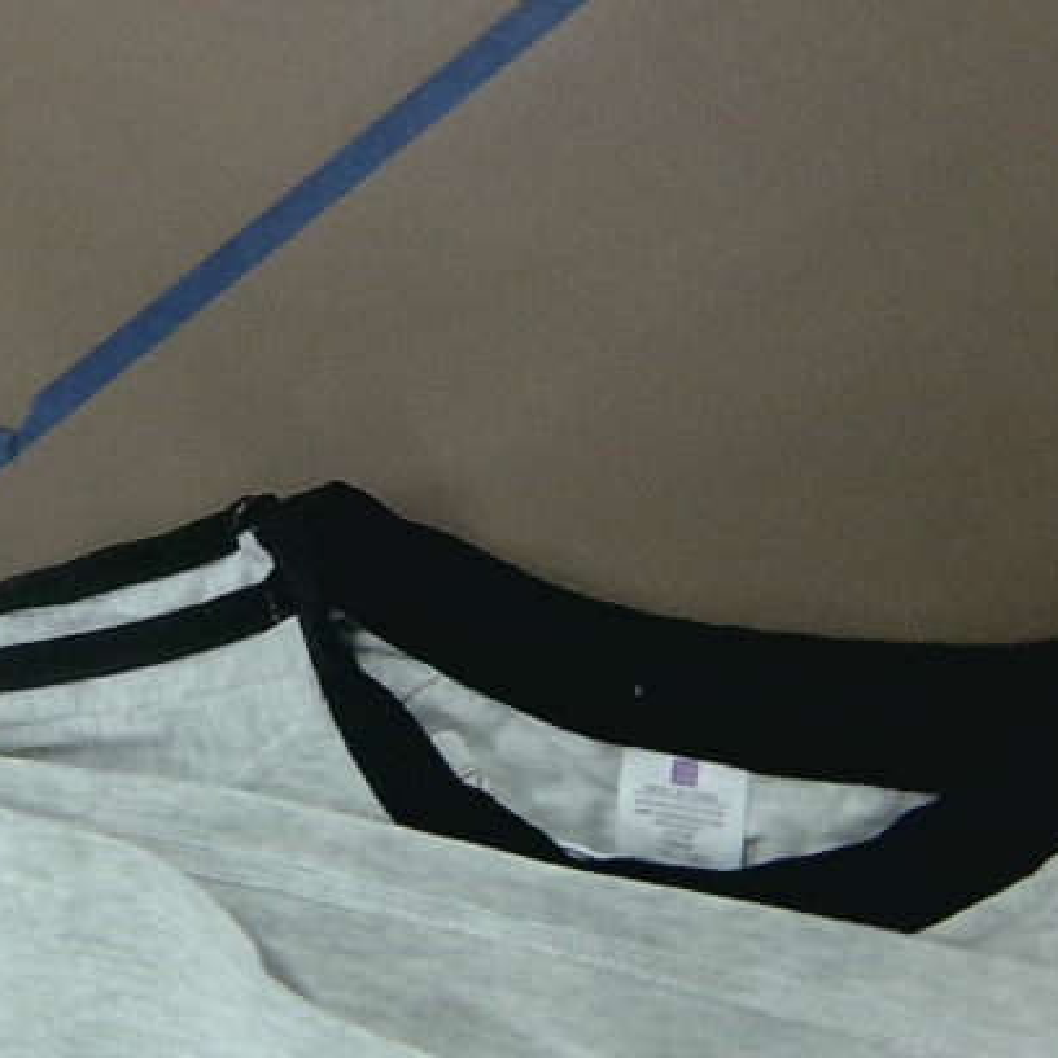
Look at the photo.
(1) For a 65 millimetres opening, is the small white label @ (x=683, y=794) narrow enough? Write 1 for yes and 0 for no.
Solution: 1
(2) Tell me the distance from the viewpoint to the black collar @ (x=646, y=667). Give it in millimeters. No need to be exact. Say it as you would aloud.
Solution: two hundred fifty-six millimetres
